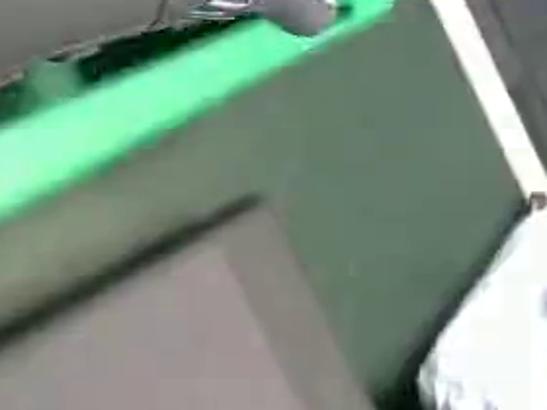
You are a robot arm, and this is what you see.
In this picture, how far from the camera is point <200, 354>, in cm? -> From the viewpoint of this photo, point <200, 354> is 32.5 centimetres away.
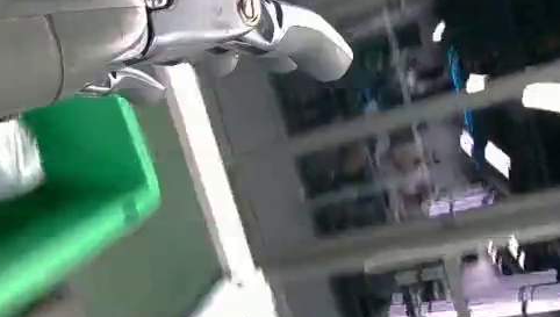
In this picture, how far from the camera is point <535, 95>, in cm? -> From the viewpoint of this photo, point <535, 95> is 257.4 centimetres away.
